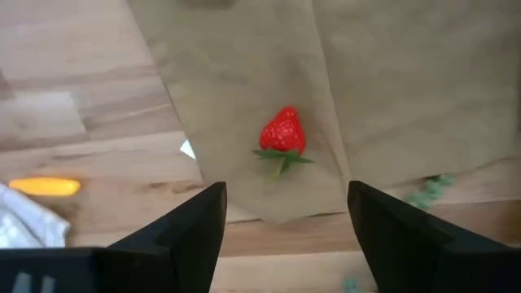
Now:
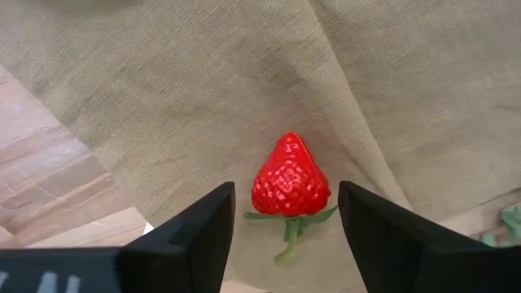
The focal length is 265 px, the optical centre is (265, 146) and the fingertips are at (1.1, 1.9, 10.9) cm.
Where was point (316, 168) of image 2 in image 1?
[300, 126]
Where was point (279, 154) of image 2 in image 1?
[282, 115]
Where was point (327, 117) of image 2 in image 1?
[313, 103]
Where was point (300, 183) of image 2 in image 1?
[291, 133]
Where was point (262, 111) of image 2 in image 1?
[278, 89]
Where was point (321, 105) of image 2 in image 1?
[312, 95]
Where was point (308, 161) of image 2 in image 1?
[297, 124]
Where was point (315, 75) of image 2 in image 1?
[312, 77]
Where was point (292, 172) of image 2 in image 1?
[288, 126]
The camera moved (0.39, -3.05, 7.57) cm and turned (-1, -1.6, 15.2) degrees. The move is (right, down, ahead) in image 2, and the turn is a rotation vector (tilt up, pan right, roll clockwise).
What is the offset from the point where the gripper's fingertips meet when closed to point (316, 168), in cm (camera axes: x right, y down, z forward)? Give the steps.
In image 1: (300, 126)
Lens distortion: small
Without the rotation = (300, 126) rotated by (1, 1.6, -15.2) degrees = (300, 112)
Disparity in y = 112 − 168 = -56 px
Pixels from centre = 112 − 146 = -34 px
Depth = (focal length × move down − pixels from centre × move ahead) ÷ disparity = (265 × (-3.05) − (-34) × 7.57) ÷ (-56) = (-808.25 − (-257.38)) ÷ (-56) = -550.87 ÷ (-56) = 9.8 cm
Right of the camera = (x − centre x) × depth ÷ focal length = (316 − 265) × 9.8 ÷ 265 = 1.9 cm
Down from the camera = (y − centre y) × depth ÷ focal length = (168 − 146) × 9.8 ÷ 265 = 0.8 cm
Offset = (right, down, depth) − fingertips = (1.9, 0.8, 9.8) − (1.1, 1.9, 10.9) = (0.8, -1.1, -1.1) cm
Between the fingers? maybe
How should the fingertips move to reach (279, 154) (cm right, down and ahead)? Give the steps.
In image 1: (282, 115)
Lens distortion: small
Without the rotation = (282, 115) rotated by (1, 1.6, -15.2) degrees = (280, 106)
Disparity in y = 106 − 154 = -48 px
Pixels from centre = 106 − 146 = -40 px
Depth = (focal length × move down − pixels from centre × move ahead) ÷ disparity = (265 × (-3.05) − (-40) × 7.57) ÷ (-48) = (-808.25 − (-302.8)) ÷ (-48) = -505.45 ÷ (-48) = 10.5 cm
Right of the camera = (x − centre x) × depth ÷ focal length = (279 − 265) × 10.5 ÷ 265 = 0.6 cm
Down from the camera = (y − centre y) × depth ÷ focal length = (154 − 146) × 10.5 ÷ 265 = 0.3 cm
Offset = (right, down, depth) − fingertips = (0.6, 0.3, 10.5) − (1.1, 1.9, 10.9) = (-0.5, -1.6, -0.4) cm
Between the fingers? maybe
